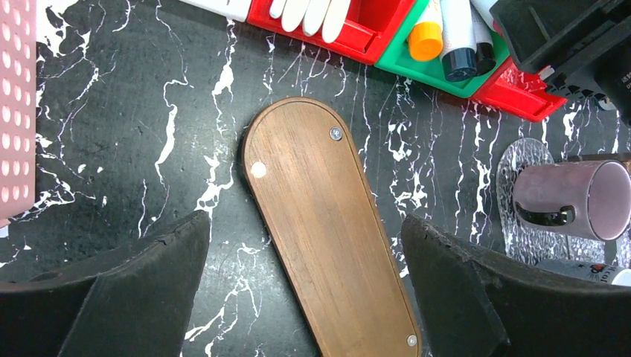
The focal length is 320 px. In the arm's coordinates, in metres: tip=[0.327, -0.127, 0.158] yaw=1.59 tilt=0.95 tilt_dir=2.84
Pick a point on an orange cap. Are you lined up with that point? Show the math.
Orange cap: at (423, 39)
Spot straight below the gripper: (242, 202)
Error right in the picture ≈ 0.134 m
Error up in the picture ≈ 0.135 m
Picture right, in the arm's axes = (cos(yaw), sin(yaw)) = (cos(1.59), sin(1.59)) = (-0.019, 1.000)
Picture up, in the arm's axes = (-sin(yaw), cos(yaw)) = (-1.000, -0.019)
Move = error right * picture right + error up * picture up = 0.134 * (-0.019, 1.000) + 0.135 * (-1.000, -0.019) = (-0.138, 0.131) m
New position = tip + move = (0.327, -0.127) + (-0.138, 0.131) = (0.189, 0.004) m
Distance to move = sqrt((-0.138)^2 + 0.131^2) = 0.190 m
Lined up (within 0.02 m)? 0.190 >= 0.02, so no
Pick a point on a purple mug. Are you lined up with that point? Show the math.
Purple mug: at (571, 195)
Spot straight below the gripper: (242, 202)
Error right in the picture ≈ 0.331 m
Error up in the picture ≈ 0.004 m
Picture right, in the arm's axes = (cos(yaw), sin(yaw)) = (cos(1.59), sin(1.59)) = (-0.019, 1.000)
Picture up, in the arm's axes = (-sin(yaw), cos(yaw)) = (-1.000, -0.019)
Move = error right * picture right + error up * picture up = 0.331 * (-0.019, 1.000) + 0.004 * (-1.000, -0.019) = (-0.010, 0.331) m
New position = tip + move = (0.327, -0.127) + (-0.010, 0.331) = (0.317, 0.204) m
Distance to move = sqrt((-0.010)^2 + 0.331^2) = 0.331 m
Lined up (within 0.02 m)? 0.331 >= 0.02, so no
